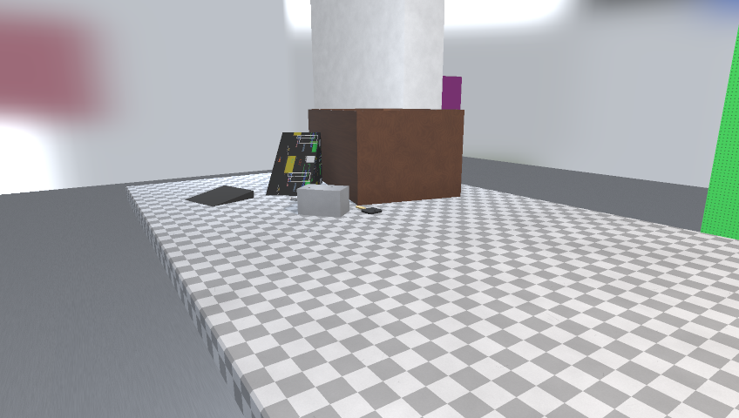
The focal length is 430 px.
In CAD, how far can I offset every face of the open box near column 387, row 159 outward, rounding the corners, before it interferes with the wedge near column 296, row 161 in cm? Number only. 0.6
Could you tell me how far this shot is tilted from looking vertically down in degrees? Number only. 76
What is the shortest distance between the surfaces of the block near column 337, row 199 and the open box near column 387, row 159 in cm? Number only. 3.7
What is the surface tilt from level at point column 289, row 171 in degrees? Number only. 39
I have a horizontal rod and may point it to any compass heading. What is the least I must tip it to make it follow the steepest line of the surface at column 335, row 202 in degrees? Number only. 90
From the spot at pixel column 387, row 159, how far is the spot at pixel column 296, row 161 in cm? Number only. 21.1
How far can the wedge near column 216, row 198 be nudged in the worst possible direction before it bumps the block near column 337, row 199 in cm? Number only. 13.3
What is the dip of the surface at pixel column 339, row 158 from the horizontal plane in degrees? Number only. 90
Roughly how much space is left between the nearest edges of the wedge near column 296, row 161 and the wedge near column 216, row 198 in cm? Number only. 2.6
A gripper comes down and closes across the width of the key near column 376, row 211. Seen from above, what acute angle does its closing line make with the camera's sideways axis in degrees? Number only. 38
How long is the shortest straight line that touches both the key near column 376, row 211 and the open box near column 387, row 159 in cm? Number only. 1.1
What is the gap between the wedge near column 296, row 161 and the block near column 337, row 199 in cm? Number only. 9.5
